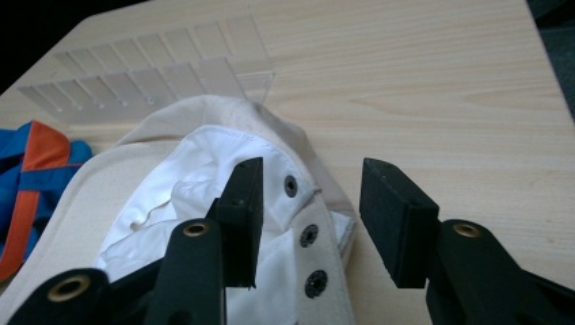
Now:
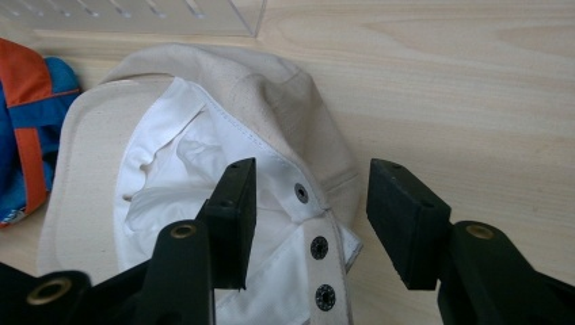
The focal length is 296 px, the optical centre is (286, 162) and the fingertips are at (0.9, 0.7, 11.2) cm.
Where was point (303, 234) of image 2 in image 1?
[292, 232]
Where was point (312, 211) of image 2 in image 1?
[301, 200]
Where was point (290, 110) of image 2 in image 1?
[284, 132]
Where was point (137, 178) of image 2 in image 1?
[125, 238]
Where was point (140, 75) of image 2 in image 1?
[151, 138]
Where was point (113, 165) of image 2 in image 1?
[103, 228]
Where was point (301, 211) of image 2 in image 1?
[290, 208]
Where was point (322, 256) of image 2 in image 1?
[312, 242]
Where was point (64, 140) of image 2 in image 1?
[62, 202]
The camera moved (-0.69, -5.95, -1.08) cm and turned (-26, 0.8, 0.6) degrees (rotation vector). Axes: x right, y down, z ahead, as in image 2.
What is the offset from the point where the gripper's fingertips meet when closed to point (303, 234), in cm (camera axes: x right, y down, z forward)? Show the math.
Same point in image 1: (292, 232)
Lens distortion: small
Corrected for the turn = (292, 232) rotated by (26, -0.8, -0.6) degrees = (288, 95)
Disparity in y = 95 − 234 = -139 px
Pixels from centre = 95 − 162 = -67 px
Depth = (focal length × move down − pixels from centre × move ahead) / disparity = (296 × (-5.95) − (-67) × (-1.08)) / (-139) = (-1761.2 − 72.36) / (-139) = -1833.56 / (-139) = 13.2 cm
Right of the camera = (x − centre x) × depth / focal length = (303 − 286) × 13.2 / 296 = 0.8 cm
Down from the camera = (y − centre y) × depth / focal length = (234 − 162) × 13.2 / 296 = 3.2 cm
Offset = (right, down, depth) − fingertips = (0.8, 3.2, 13.2) − (0.9, 0.7, 11.2) = (-0.1, 2.5, 2.0) cm
Between the fingers? no
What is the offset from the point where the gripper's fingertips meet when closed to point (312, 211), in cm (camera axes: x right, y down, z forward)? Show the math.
Same point in image 1: (301, 200)
Lens distortion: small
Corrected for the turn = (301, 200) rotated by (26, -0.8, -0.6) degrees = (297, 62)
Disparity in y = 62 − 211 = -149 px
Pixels from centre = 62 − 162 = -100 px
Depth = (focal length × move down − pixels from centre × move ahead) / disparity = (296 × (-5.95) − (-100) × (-1.08)) / (-149) = (-1761.2 − 108) / (-149) = -1869.2 / (-149) = 12.5 cm
Right of the camera = (x − centre x) × depth / focal length = (312 − 286) × 12.5 / 296 = 1.1 cm
Down from the camera = (y − centre y) × depth / focal length = (211 − 162) × 12.5 / 296 = 2.1 cm
Offset = (right, down, depth) − fingertips = (1.1, 2.1, 12.5) − (0.9, 0.7, 11.2) = (0.2, 1.4, 1.3) cm
Between the fingers? no
